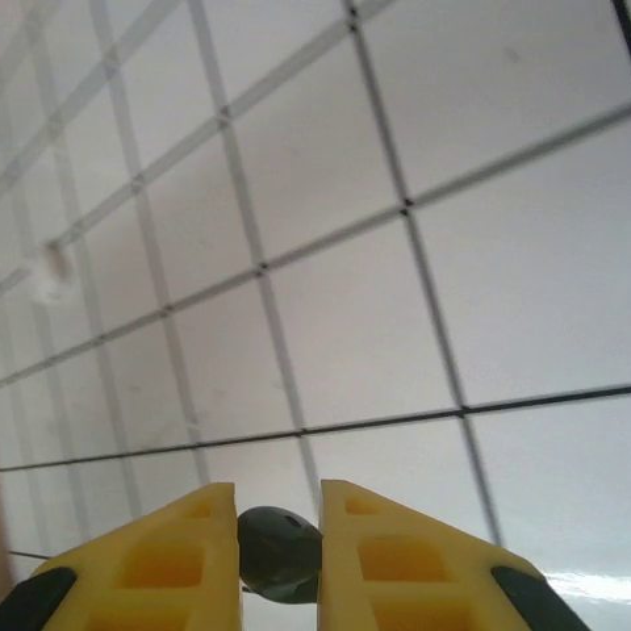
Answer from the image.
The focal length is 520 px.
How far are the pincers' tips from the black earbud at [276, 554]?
0.007 meters
